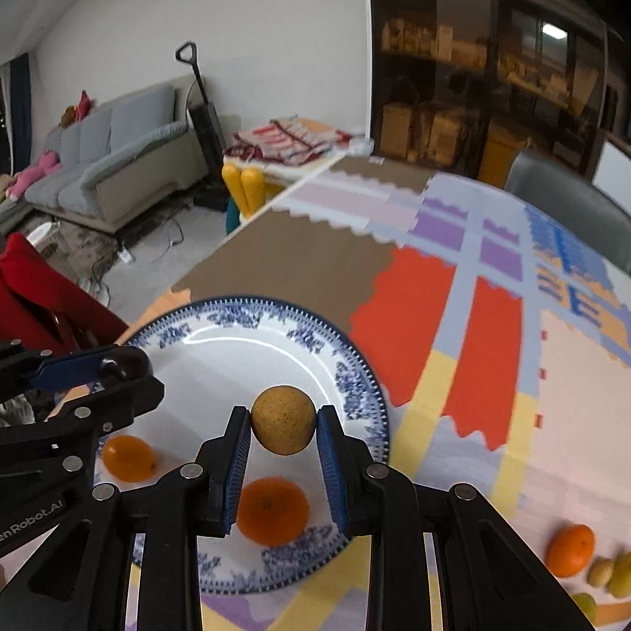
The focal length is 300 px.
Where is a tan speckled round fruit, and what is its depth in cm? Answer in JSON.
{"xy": [284, 426], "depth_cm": 10.9}
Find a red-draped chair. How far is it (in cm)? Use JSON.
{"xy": [26, 296], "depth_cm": 29.0}
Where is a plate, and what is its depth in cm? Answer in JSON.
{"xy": [230, 311], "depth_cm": 24.1}
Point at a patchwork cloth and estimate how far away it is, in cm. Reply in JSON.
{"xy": [497, 340], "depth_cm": 21.7}
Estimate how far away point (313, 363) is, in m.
0.211
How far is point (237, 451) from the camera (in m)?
0.087
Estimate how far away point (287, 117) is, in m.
1.320
